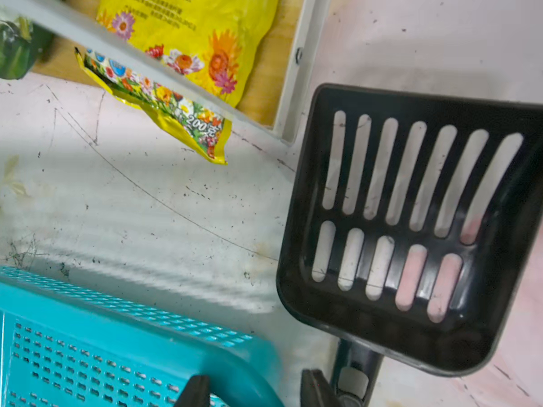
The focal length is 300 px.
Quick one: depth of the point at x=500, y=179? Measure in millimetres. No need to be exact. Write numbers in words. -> One hundred forty-seven millimetres.
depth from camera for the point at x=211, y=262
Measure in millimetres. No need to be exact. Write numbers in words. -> Two hundred nine millimetres.
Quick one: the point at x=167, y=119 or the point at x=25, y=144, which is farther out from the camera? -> The point at x=25, y=144.
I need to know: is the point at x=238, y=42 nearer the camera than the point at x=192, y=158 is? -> Yes.
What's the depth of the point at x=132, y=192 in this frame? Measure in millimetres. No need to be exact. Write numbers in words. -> Two hundred thirty-one millimetres.
